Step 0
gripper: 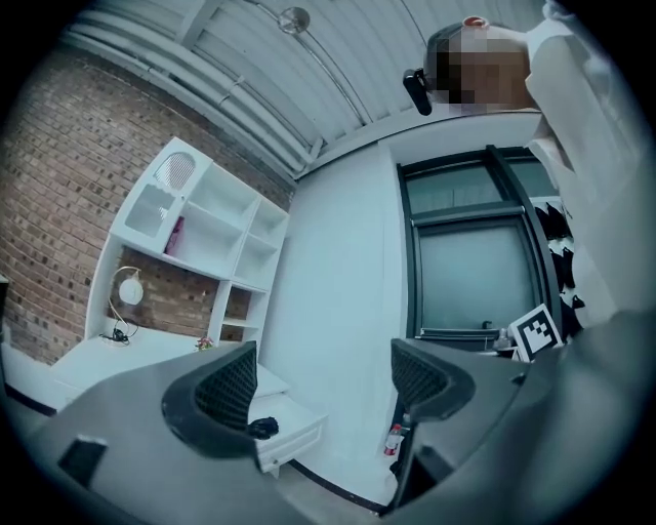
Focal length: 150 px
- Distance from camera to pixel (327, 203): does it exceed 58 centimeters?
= yep
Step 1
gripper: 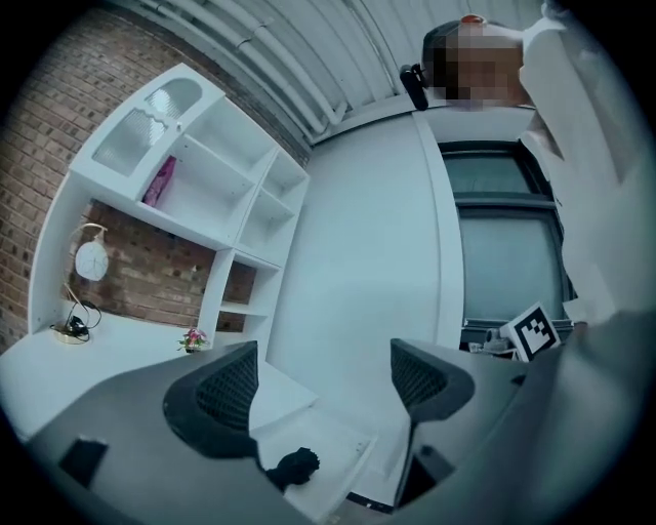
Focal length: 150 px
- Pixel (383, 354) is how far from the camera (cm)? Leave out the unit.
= 58.9
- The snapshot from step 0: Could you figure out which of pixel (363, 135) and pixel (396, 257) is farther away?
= pixel (363, 135)
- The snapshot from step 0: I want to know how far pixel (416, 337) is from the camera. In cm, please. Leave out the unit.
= 79.2
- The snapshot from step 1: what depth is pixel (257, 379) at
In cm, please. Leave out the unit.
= 7.1
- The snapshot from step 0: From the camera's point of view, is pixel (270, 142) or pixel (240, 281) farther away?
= pixel (270, 142)
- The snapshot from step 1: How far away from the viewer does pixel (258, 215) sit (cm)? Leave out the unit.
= 90.5
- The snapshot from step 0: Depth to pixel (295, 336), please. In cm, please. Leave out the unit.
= 101.1
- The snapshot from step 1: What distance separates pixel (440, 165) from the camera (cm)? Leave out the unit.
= 66.7
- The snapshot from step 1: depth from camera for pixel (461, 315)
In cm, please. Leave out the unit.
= 47.2
